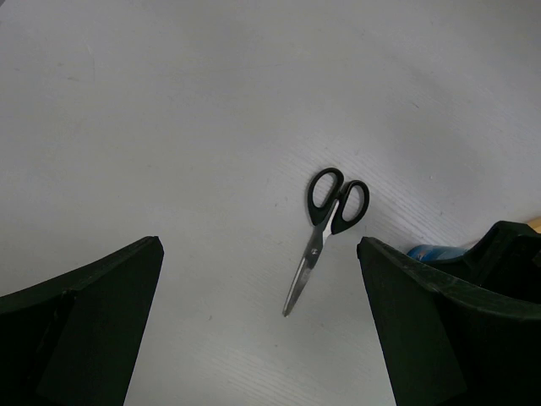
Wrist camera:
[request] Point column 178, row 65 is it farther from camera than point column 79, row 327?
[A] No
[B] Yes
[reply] B
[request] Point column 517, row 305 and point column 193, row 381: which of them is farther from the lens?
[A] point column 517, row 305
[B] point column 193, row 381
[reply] B
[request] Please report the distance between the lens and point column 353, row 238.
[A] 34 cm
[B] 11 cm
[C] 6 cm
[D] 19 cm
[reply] A
